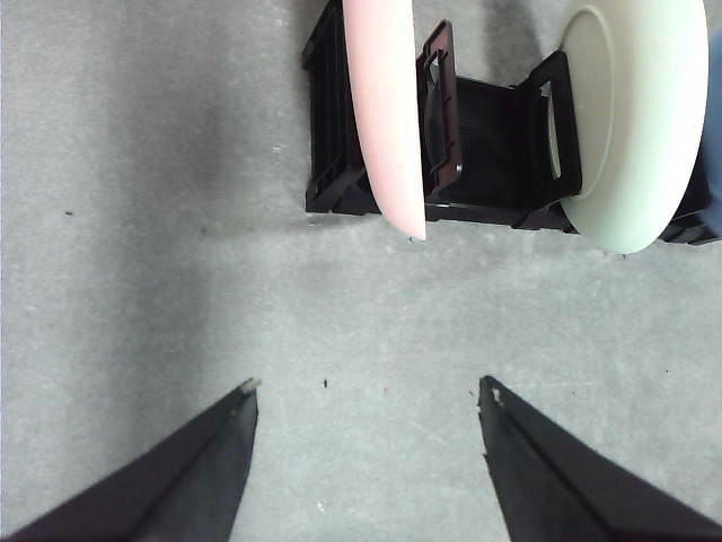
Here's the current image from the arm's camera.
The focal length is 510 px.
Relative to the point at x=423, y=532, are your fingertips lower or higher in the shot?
In the shot, the fingertips appear higher than the point at x=423, y=532.

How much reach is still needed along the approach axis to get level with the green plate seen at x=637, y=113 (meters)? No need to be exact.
About 0.18 meters, forward only.

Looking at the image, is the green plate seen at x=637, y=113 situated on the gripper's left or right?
Hmm, right.

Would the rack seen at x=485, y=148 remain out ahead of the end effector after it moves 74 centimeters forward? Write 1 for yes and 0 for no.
0

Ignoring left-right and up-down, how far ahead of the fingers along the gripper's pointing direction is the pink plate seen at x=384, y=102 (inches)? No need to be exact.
About 5 inches, forward only.

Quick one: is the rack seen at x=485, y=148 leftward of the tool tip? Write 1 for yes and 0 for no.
0

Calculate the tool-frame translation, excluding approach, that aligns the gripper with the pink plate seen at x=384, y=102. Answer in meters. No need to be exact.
Aligning the claw with the pink plate seen at x=384, y=102 in the gripper's own frame takes 0.01 meters to the right and 0.06 meters up.

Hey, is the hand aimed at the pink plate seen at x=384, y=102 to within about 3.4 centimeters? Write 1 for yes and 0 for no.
0

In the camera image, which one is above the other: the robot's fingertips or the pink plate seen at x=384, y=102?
In the camera image, the pink plate seen at x=384, y=102 is above the robot's fingertips.

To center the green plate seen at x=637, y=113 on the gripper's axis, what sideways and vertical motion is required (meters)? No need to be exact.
Shift 0.14 meters to the right and 0.05 meters up.

